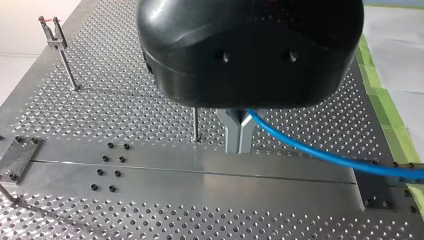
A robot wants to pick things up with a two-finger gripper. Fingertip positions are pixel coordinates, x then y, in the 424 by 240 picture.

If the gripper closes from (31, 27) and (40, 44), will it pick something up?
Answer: No

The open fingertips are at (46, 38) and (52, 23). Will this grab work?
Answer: Yes

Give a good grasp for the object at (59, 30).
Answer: [[34, 27], [71, 32]]

